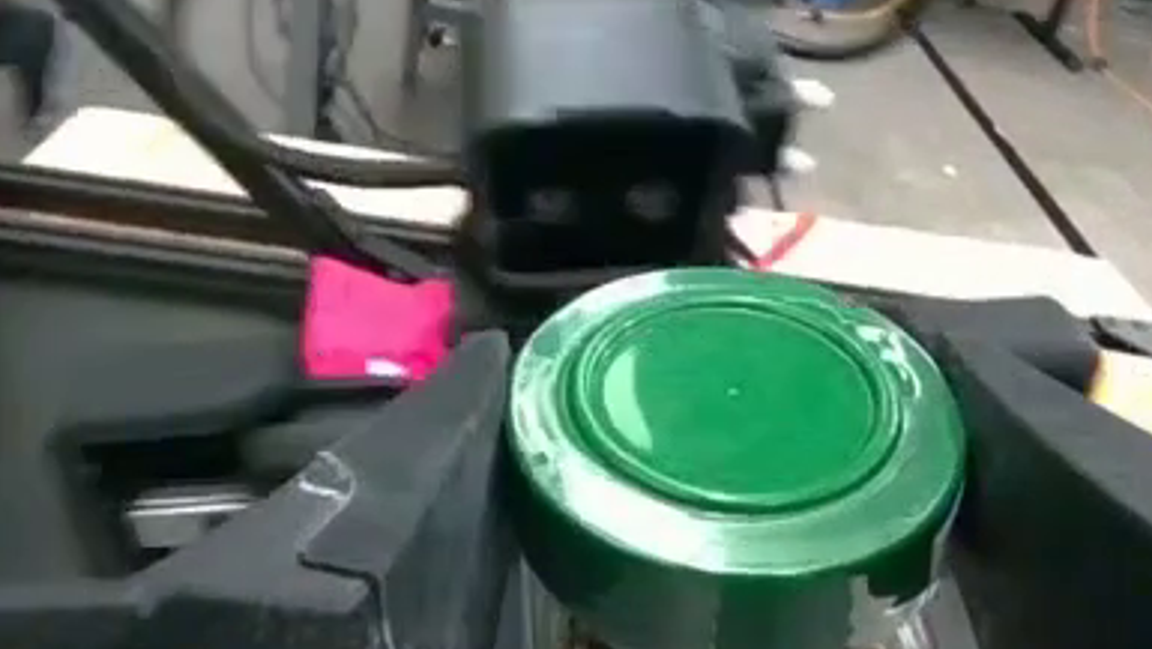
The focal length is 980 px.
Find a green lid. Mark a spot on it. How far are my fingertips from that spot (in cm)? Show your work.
Where the fingertips would meet: at (741, 384), depth ≈ 10.9 cm
Green lid: at (734, 435), depth ≈ 8.6 cm
Forward = object depth − fingertip depth = 8.6 − 10.9 = -2.3 cm
Right of the fingertips ≈ -0.3 cm
Down from the fingertips ≈ 0.1 cm
Straight-line distance = √(forward² + right² + down²) = √((-2.3)² + (-0.3)² + 0.1²) = 2.3 cm
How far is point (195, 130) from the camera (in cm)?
47.7
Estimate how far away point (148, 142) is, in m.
0.624
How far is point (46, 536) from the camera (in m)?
0.372
